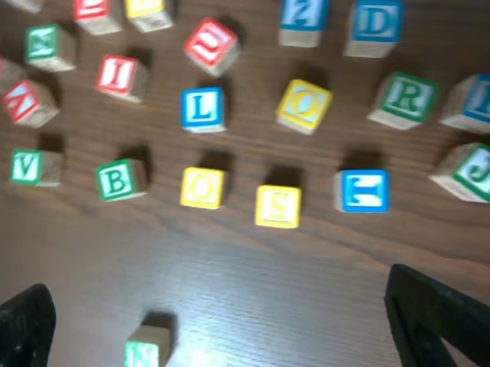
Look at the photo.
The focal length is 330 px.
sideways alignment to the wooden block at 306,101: 71 mm to the right
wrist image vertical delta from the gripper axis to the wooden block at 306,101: 24 mm up
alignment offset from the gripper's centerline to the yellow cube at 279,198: 51 mm to the right and 42 mm down
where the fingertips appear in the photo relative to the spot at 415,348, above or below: above
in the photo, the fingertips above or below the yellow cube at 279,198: below
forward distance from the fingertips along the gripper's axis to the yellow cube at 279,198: 147 mm
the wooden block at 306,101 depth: 243 mm
